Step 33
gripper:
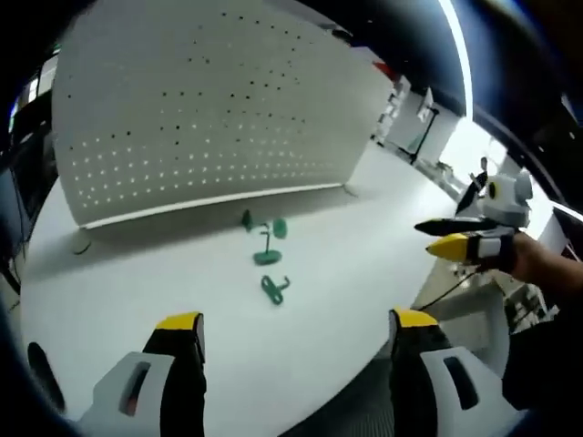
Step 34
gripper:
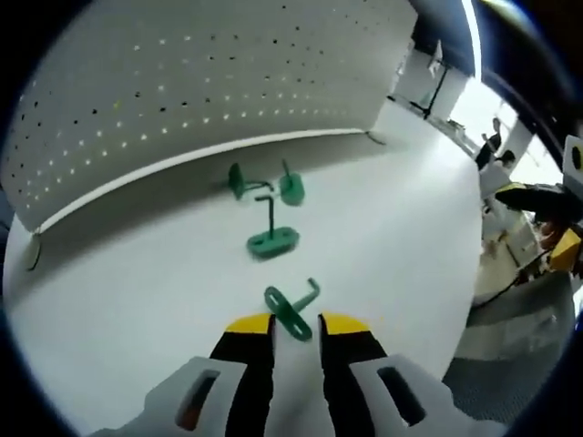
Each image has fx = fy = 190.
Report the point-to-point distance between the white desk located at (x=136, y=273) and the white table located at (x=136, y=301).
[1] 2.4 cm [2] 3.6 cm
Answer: 1
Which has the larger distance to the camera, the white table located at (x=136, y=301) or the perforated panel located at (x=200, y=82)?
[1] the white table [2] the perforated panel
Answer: 2
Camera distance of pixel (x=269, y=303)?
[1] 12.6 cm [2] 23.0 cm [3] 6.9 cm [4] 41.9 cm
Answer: 1
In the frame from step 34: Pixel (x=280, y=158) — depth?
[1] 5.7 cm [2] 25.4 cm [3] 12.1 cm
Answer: 2
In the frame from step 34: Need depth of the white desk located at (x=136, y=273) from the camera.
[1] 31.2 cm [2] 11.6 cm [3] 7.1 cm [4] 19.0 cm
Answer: 2
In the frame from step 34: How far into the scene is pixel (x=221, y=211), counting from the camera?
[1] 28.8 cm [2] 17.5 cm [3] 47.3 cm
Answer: 2
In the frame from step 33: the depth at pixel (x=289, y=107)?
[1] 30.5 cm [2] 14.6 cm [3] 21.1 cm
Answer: 1
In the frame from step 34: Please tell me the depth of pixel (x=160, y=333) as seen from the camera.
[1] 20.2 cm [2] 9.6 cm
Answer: 2
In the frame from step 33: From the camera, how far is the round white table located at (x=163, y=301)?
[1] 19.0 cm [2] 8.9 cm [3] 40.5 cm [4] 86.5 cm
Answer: 1
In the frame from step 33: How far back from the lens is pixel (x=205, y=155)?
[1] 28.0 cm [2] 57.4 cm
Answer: 1
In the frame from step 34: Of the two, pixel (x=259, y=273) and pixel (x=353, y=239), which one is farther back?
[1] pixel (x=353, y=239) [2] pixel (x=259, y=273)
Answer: 1
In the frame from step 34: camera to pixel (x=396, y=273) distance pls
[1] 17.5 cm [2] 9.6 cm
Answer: 1
